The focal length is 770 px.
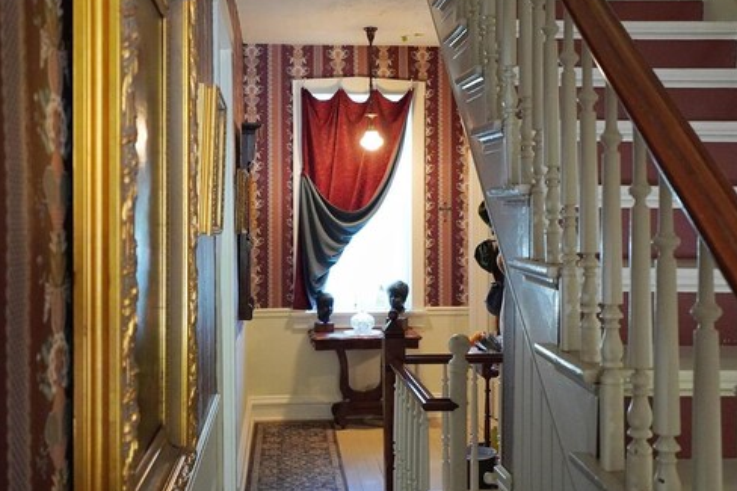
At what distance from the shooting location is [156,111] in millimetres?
1280

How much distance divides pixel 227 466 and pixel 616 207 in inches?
115

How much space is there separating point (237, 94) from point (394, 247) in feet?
6.38

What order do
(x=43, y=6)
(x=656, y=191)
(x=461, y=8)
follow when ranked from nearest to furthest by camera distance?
(x=43, y=6) < (x=656, y=191) < (x=461, y=8)

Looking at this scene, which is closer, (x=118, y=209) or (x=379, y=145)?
(x=118, y=209)

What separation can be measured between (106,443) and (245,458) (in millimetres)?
4164

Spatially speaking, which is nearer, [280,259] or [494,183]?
[494,183]

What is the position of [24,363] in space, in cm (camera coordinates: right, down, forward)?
(-33, 11, 73)

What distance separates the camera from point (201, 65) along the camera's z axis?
2359 mm

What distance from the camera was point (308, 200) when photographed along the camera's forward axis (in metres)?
6.05

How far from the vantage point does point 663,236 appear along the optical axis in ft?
4.36

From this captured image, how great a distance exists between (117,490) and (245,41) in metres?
5.48

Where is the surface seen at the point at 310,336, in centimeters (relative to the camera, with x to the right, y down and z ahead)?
(-46, 71, 600)

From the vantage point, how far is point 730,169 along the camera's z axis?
7.87ft

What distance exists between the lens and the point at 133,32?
3.33 feet

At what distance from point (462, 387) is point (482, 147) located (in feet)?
4.12

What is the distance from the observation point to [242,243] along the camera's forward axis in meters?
4.70

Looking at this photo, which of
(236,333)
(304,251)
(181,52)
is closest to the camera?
(181,52)

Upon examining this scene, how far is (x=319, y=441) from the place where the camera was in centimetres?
548

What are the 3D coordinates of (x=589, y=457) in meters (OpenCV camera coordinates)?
(0.46, 0.44, 1.62)

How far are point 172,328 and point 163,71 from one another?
471 millimetres

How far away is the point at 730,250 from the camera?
1150 millimetres

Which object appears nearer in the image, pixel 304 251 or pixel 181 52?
pixel 181 52
